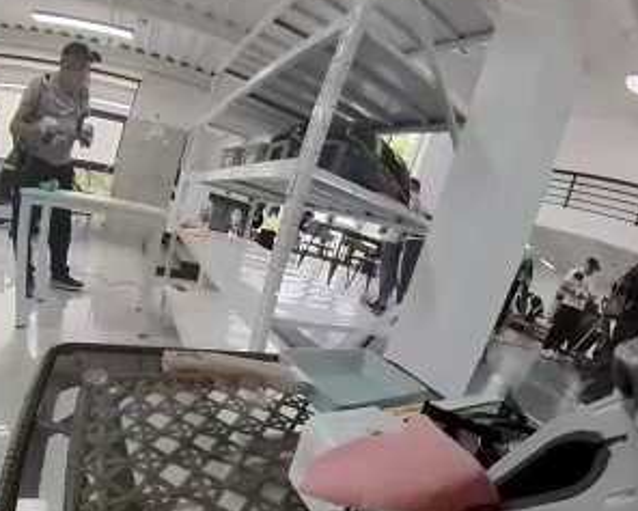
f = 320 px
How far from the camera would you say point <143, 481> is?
Depth: 210 mm.
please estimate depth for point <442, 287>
Roughly 915 mm from the viewpoint.
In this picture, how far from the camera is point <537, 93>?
About 824 mm.
